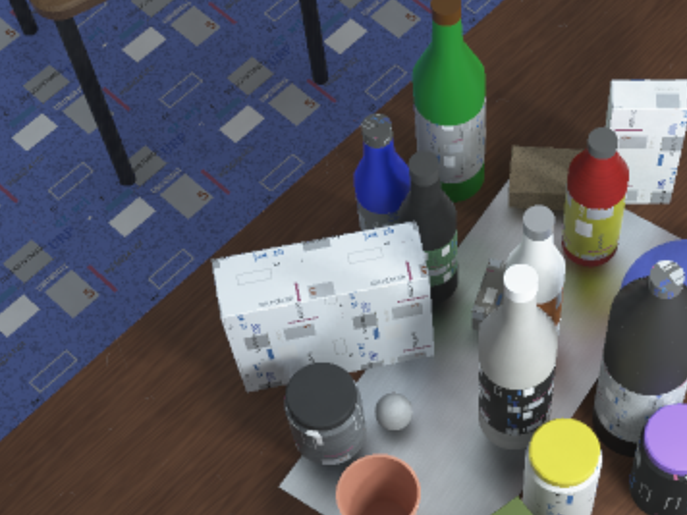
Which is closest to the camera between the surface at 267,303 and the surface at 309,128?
the surface at 267,303
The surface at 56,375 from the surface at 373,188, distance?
~1.00 meters
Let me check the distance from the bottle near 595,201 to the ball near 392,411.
~0.30 meters
